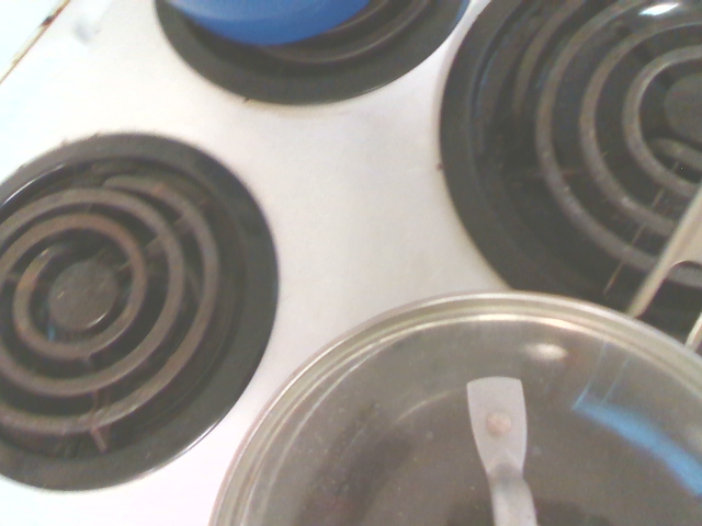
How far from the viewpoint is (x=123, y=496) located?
0.979 feet

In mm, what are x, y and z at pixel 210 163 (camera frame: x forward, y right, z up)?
(348, -75, 49)

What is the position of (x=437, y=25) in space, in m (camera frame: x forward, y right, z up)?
(0.354, 0.045, 0.123)

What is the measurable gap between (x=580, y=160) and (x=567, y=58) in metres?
0.052

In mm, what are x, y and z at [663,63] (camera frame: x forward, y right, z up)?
(312, 144, 90)

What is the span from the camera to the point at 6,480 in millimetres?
308

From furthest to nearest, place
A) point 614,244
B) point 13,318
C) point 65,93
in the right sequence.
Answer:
point 65,93
point 13,318
point 614,244

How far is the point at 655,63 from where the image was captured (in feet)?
1.026

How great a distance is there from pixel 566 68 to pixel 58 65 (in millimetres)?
281

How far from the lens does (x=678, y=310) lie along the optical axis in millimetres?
290

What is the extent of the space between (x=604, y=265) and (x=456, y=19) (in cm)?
15.3

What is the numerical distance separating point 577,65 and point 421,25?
3.25 inches

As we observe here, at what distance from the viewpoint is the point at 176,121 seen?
0.364 meters

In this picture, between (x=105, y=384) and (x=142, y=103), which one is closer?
(x=105, y=384)

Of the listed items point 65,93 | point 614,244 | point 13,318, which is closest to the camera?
point 614,244

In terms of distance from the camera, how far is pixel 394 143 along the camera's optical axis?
34.2cm

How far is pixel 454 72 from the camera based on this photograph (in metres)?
0.341

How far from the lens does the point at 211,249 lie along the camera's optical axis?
1.067ft

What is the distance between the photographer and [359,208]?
33.2 centimetres

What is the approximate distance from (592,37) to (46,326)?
0.301 m

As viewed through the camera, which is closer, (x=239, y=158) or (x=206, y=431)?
(x=206, y=431)

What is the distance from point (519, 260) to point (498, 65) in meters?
0.106
